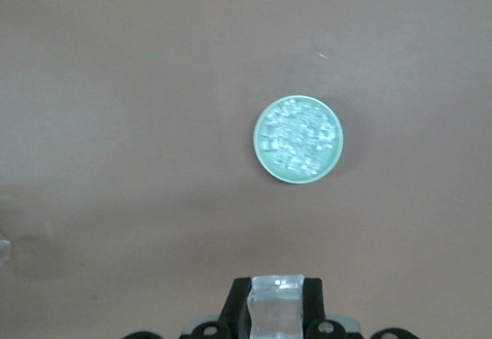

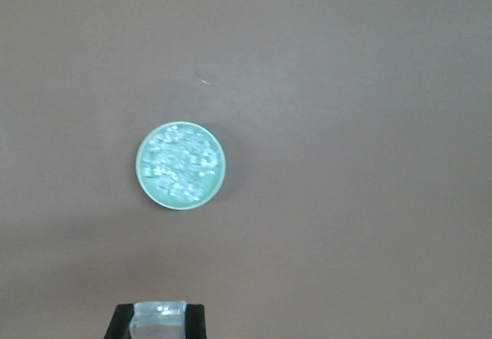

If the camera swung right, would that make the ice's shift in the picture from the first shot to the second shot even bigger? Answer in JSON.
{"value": "yes"}
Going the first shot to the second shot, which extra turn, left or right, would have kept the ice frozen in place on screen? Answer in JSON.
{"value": "left"}
